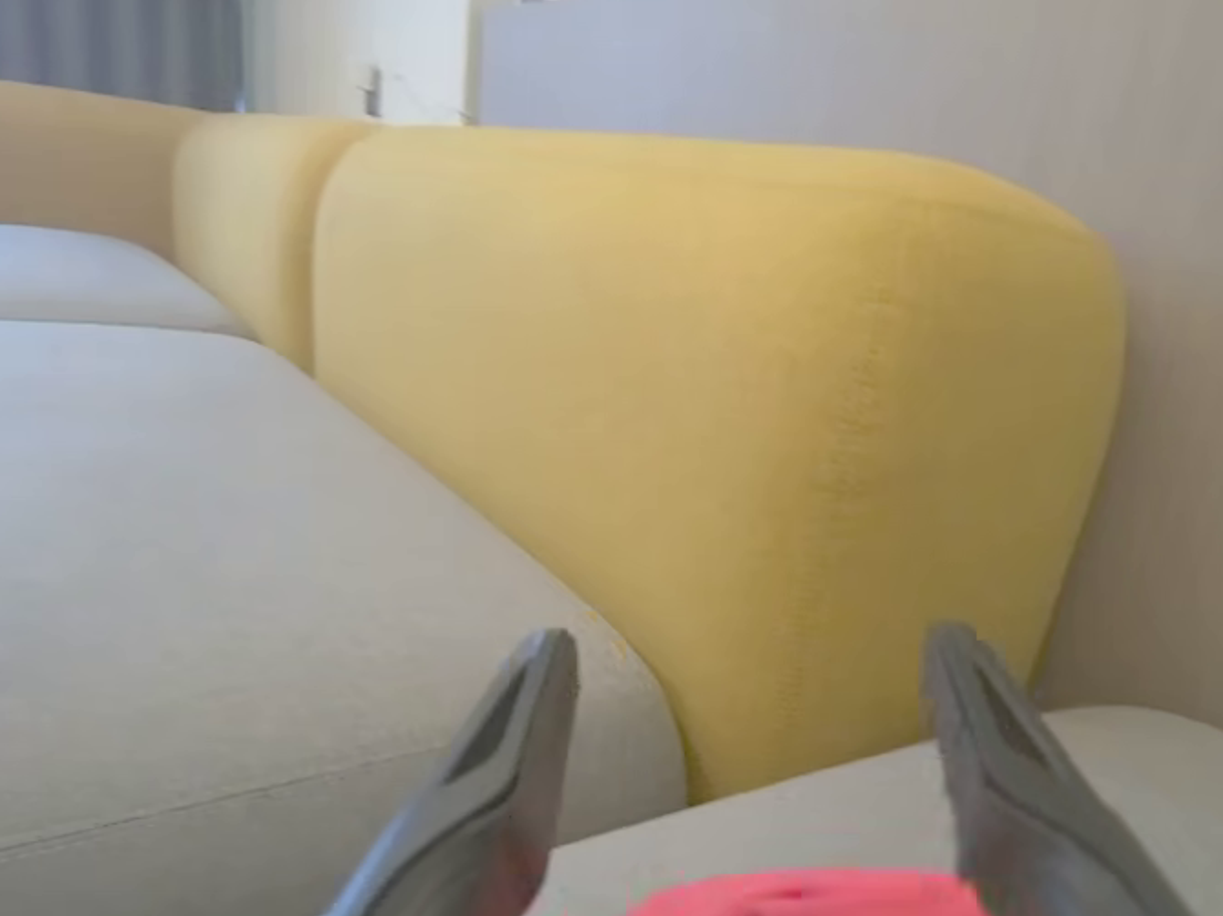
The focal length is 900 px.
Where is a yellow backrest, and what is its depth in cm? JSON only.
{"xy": [738, 358], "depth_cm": 56.8}
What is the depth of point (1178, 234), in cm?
66.0
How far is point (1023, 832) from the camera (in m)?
0.08
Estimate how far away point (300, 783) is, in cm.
43.5
